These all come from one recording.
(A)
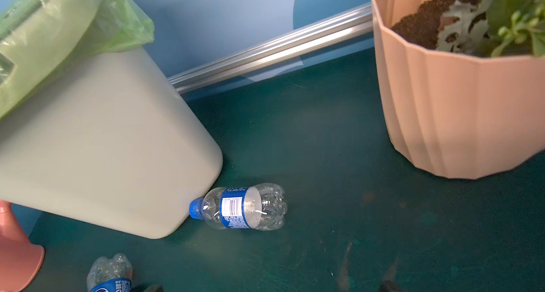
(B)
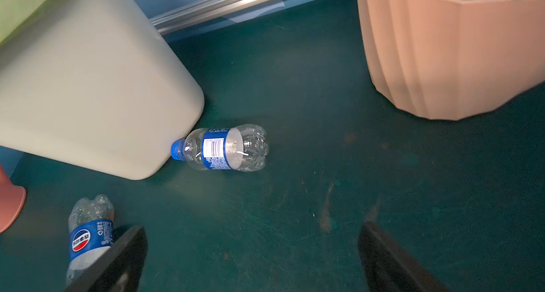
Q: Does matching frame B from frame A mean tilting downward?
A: Yes.
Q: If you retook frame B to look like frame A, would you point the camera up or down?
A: Up.
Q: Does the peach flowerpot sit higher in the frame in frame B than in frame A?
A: Yes.
